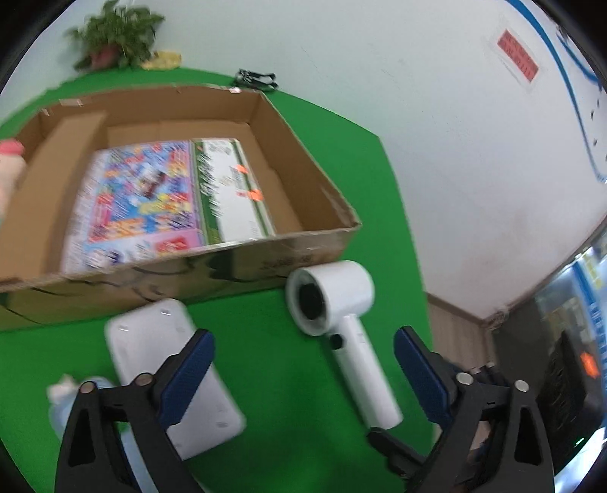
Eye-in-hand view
Which sits in front relative to the camera, the spot at x=321, y=138 or the spot at x=172, y=175?
The spot at x=172, y=175 sits closer.
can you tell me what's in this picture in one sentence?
a gripper is over a green table with an open cardboard box holding colourful printed items, a white hair-dryer-shaped device, a white rounded rectangular object and a potted plant at the back.
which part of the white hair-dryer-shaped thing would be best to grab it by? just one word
handle
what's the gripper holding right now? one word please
nothing
